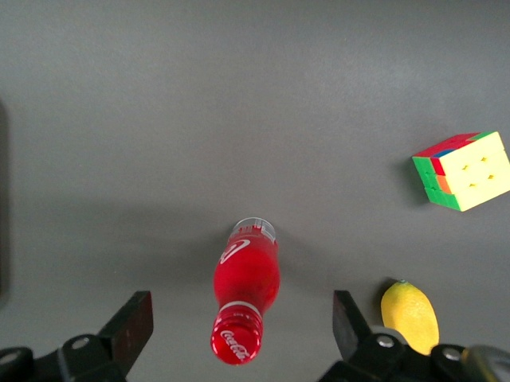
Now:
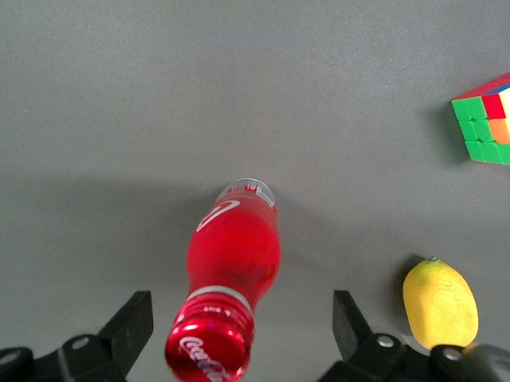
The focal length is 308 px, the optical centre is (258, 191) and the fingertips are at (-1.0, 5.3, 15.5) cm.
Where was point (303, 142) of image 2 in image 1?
[297, 189]
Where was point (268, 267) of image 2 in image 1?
[271, 289]
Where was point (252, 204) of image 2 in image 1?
[259, 242]
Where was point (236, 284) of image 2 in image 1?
[251, 300]
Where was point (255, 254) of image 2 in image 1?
[262, 279]
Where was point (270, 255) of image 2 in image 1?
[272, 279]
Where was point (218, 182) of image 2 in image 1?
[230, 220]
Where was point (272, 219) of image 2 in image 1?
[273, 252]
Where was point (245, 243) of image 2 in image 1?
[254, 272]
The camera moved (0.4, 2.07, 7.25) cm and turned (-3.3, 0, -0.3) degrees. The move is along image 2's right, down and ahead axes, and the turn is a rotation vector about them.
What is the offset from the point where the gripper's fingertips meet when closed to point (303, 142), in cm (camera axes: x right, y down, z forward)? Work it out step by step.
In image 1: (297, 189)
Lens distortion: small
Corrected for the turn = (297, 189) rotated by (3.3, 0, 0.3) degrees = (297, 171)
Parallax in y = 171 - 142 = 29 px
Pixels from centre = 171 - 191 = -20 px
Depth = (focal length * move down - pixels from centre * move ahead) / parallax = (308 * 2.07 - (-20) * 7.25) / 29 = (637.56 - (-145)) / 29 = 782.56 / 29 = 27.0 cm
Right of the camera = (x - centre x) * depth / focal length = (303 - 258) * 27.0 / 308 = 3.9 cm
Down from the camera = (y - centre y) * depth / focal length = (142 - 191) * 27.0 / 308 = -4.3 cm
Offset = (right, down, depth) - fingertips = (3.9, -4.3, 27.0) - (-1.0, 5.3, 15.5) = (4.9, -9.6, 11.5) cm
Between the fingers? no
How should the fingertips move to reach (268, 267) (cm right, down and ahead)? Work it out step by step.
In image 1: (271, 289)
Lens distortion: small
Corrected for the turn = (271, 289) rotated by (3.3, 0, 0.3) degrees = (270, 270)
Parallax in y = 270 - 267 = 3 px, too small to triangulate
Estimated depth ≈ 15.1 cm
Right of the camera = (x - centre x) * depth / focal length = (268 - 258) * 15.1 / 308 = 0.5 cm
Down from the camera = (y - centre y) * depth / focal length = (267 - 191) * 15.1 / 308 = 3.7 cm
Offset = (right, down, depth) - fingertips = (0.5, 3.7, 15.1) - (-1.0, 5.3, 15.5) = (1.5, -1.6, -0.4) cm
Between the fingers? maybe
